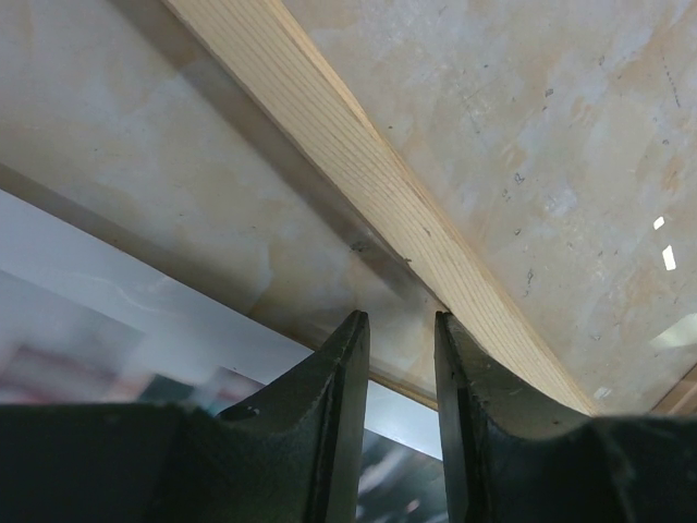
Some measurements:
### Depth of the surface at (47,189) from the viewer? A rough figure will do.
5 in

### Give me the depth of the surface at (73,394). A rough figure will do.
5 in

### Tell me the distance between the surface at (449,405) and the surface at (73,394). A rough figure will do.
4 in

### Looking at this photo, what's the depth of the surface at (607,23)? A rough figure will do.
6 in

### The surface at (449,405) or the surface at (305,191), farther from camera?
the surface at (305,191)

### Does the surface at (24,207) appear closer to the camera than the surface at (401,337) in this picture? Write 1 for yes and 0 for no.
1

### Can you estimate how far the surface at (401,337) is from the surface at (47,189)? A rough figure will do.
4 in

